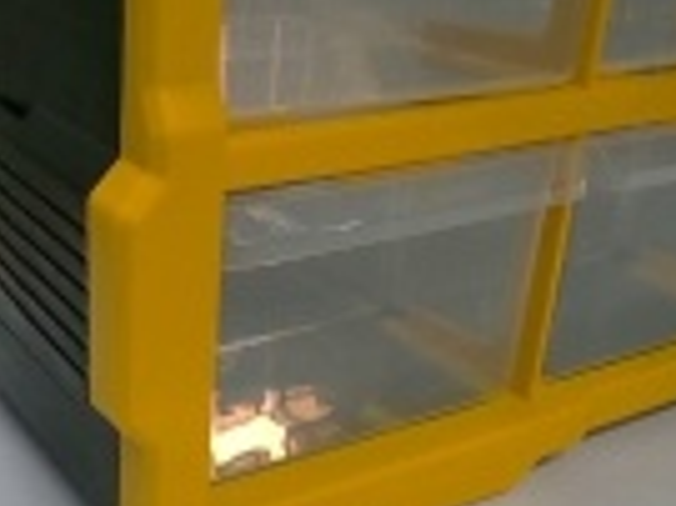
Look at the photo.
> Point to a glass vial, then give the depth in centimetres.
no glass vial in this image
> For this image, determine the depth of the bottom drawer seen at (x=363, y=303).
29.7 cm
